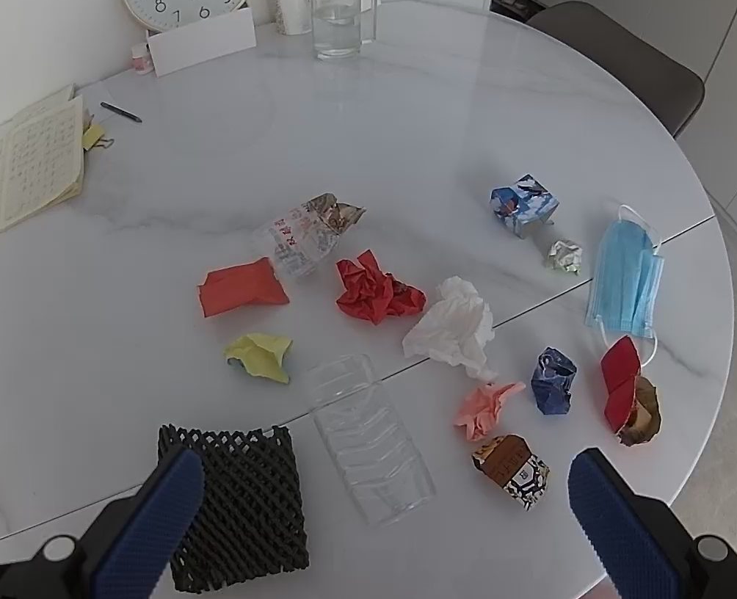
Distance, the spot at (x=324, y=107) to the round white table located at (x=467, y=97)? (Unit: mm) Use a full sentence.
Measured point to point, the spot at (x=324, y=107) and the round white table located at (x=467, y=97) are 214 millimetres apart.
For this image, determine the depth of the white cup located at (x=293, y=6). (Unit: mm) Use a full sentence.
In this image, the depth of the white cup located at (x=293, y=6) is roughly 704 millimetres.
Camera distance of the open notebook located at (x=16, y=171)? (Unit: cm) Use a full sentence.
From the lens, the open notebook located at (x=16, y=171) is about 51.7 centimetres away.
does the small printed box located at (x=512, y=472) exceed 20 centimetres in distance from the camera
Yes
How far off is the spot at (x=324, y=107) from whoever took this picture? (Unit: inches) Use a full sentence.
The camera sees the spot at (x=324, y=107) at a depth of 23.7 inches.
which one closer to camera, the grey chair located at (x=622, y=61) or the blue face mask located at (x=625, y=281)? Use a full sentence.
Between the grey chair located at (x=622, y=61) and the blue face mask located at (x=625, y=281), the one that comes first in depth is the blue face mask.
